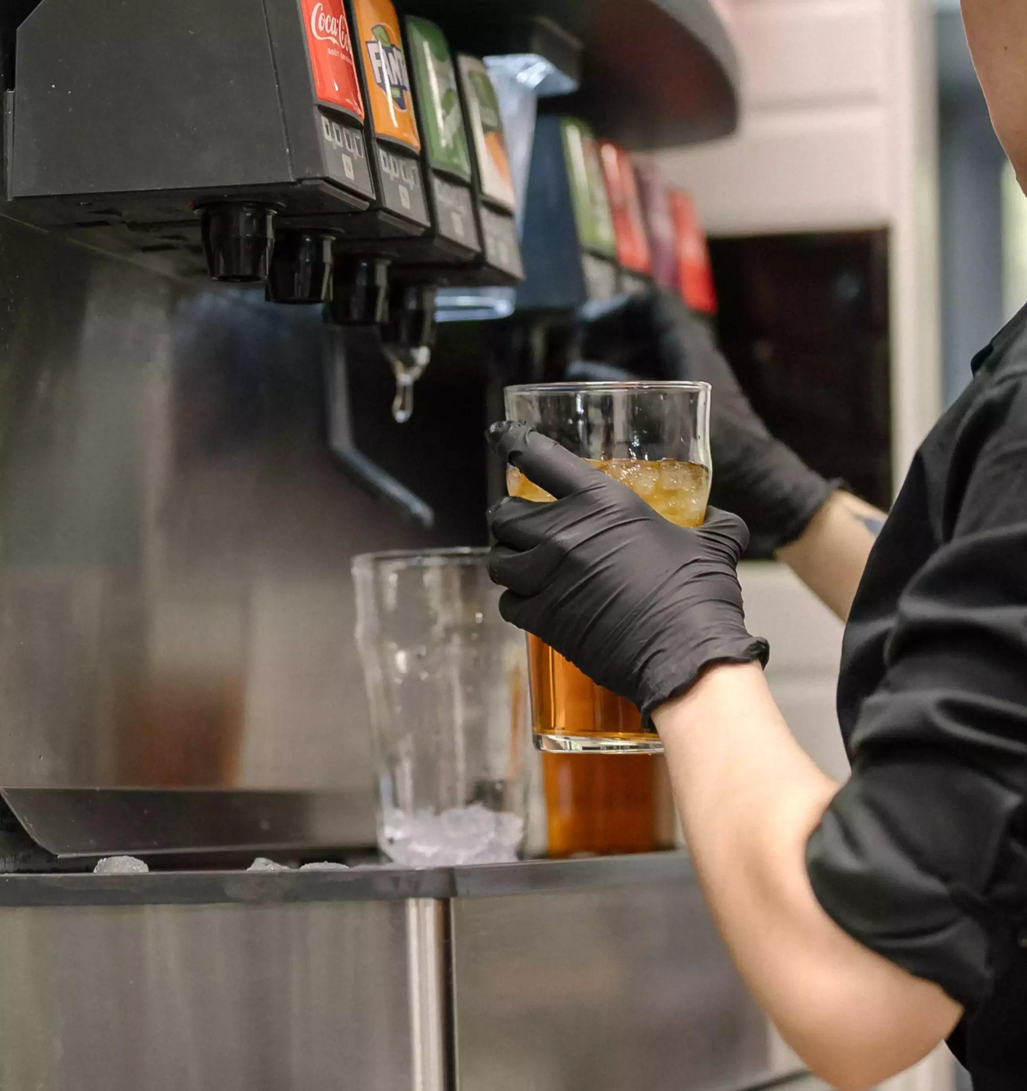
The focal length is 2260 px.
Between the green beverage label at pixel 439,98 and the glass of soda at pixel 657,474, which object is physically bigger?
a. the glass of soda
b. the green beverage label
a
From the image, estimate how long the empty drinking glass at pixel 443,708 really is.
a. 31.4 cm
b. 15.4 cm
c. 7.6 cm
d. 3.7 cm
b
From where the camera stands, is the empty drinking glass at pixel 443,708 or the glass of soda at pixel 657,474 closer?
a. the glass of soda
b. the empty drinking glass
a
